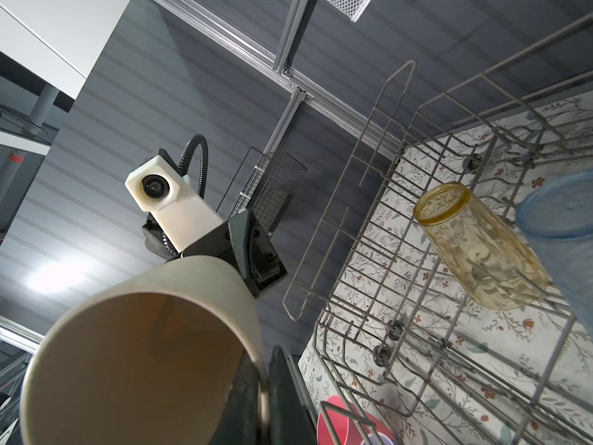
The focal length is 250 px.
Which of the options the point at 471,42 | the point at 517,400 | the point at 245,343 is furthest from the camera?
the point at 471,42

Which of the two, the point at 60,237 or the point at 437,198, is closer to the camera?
the point at 437,198

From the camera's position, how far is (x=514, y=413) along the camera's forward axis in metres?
0.32

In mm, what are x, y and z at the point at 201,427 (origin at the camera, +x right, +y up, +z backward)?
(-45, -90, -114)

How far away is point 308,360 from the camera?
28.73 inches

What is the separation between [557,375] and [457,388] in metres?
0.11

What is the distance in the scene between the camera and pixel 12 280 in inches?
24.42

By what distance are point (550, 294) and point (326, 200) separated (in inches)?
22.26

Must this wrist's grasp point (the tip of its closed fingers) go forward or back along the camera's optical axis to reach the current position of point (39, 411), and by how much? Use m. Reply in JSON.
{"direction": "back", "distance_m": 0.024}

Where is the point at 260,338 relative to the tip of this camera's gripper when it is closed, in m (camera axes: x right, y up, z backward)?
(-0.004, 0.006, -0.004)

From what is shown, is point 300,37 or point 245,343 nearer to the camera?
point 245,343

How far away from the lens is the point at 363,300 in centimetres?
64.5

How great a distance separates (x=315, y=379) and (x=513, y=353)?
44.6 centimetres

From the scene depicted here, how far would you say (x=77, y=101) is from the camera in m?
0.63

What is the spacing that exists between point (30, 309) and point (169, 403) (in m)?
0.90

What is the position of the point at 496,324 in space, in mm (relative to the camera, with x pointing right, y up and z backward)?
(267, -129, -377)

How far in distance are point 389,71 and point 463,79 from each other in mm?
149

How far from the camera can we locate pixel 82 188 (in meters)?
0.65

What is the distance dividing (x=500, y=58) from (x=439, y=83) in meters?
0.12

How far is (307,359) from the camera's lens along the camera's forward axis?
0.74 m

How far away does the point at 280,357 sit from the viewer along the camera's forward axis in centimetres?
8.6

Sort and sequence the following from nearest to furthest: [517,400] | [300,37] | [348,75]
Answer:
1. [517,400]
2. [300,37]
3. [348,75]

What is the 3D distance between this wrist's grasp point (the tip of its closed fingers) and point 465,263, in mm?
298

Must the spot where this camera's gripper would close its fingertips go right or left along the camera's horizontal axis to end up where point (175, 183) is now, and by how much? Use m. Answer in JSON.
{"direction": "left", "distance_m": 0.086}

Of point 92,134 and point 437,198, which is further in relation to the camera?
point 92,134

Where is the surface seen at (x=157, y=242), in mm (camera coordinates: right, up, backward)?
(-163, -22, -273)

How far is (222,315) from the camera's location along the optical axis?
0.254 ft
